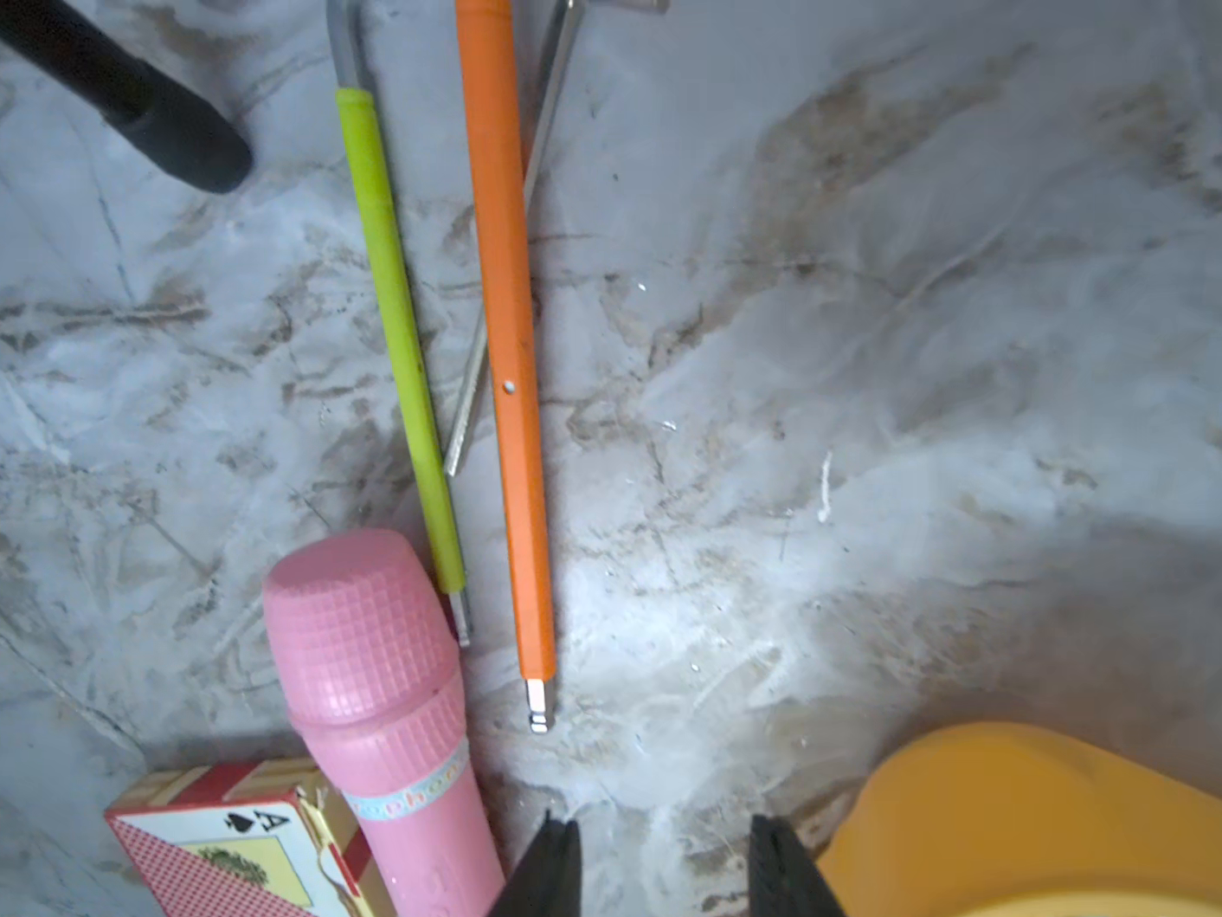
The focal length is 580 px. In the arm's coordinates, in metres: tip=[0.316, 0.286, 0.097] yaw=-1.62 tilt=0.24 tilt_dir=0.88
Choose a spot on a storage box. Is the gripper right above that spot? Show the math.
Storage box: pixel (243, 842)
Spot straight below the gripper: (725, 610)
Error right in the image ≈ -0.166 m
Error up in the image ≈ -0.090 m
Image right, in the arm's axes = (cos(yaw), sin(yaw)) = (cos(-1.62), sin(-1.62)) = (-0.049, -0.999)
Image up, in the arm's axes = (-sin(yaw), cos(yaw)) = (0.999, -0.049)
Move = error right × image right + error up × image up = -0.166 × (-0.049, -0.999) + (-0.090) × (0.999, -0.049) = (-0.082, 0.170) m
Goal = tip + move = (0.316, 0.286) + (-0.082, 0.170) = (0.234, 0.456) m
Length of the move = √((-0.082)² + 0.170²) = 0.189 m
Lined up (within 0.02 m)? 0.189 ≥ 0.02, so no
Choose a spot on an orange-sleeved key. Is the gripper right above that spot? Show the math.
Orange-sleeved key: pixel (515, 420)
Spot straight below the gripper: (725, 610)
Error right in the image ≈ -0.054 m
Error up in the image ≈ 0.053 m
Image right, in the arm's axes = (cos(yaw), sin(yaw)) = (cos(-1.62), sin(-1.62)) = (-0.049, -0.999)
Image up, in the arm's axes = (-sin(yaw), cos(yaw)) = (0.999, -0.049)
Move = error right × image right + error up × image up = -0.054 × (-0.049, -0.999) + 0.053 × (0.999, -0.049) = (0.056, 0.051) m
Goal = tip + move = (0.316, 0.286) + (0.056, 0.051) = (0.372, 0.337) m
Length of the move = √(0.056² + 0.051²) = 0.076 m
Lined up (within 0.02 m)? 0.076 ≥ 0.02, so no
